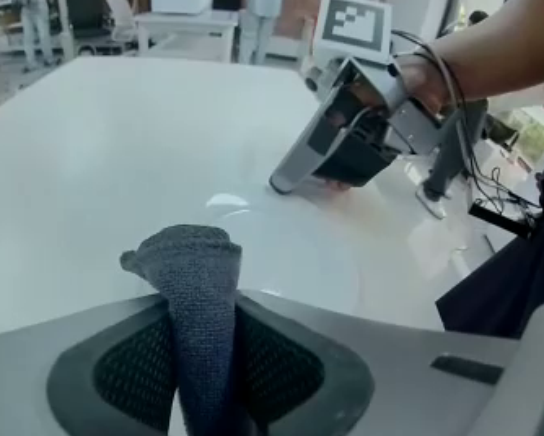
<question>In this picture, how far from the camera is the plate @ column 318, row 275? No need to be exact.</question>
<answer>23 centimetres</answer>
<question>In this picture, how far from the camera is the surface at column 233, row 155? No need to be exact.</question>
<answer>32 centimetres</answer>
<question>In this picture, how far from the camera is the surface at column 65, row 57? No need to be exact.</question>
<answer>238 centimetres</answer>
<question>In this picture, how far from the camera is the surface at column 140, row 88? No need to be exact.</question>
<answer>39 centimetres</answer>
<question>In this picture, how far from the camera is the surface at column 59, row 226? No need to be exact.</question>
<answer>18 centimetres</answer>
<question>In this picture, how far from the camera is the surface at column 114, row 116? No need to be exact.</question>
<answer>31 centimetres</answer>
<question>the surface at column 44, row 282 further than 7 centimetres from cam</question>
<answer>yes</answer>
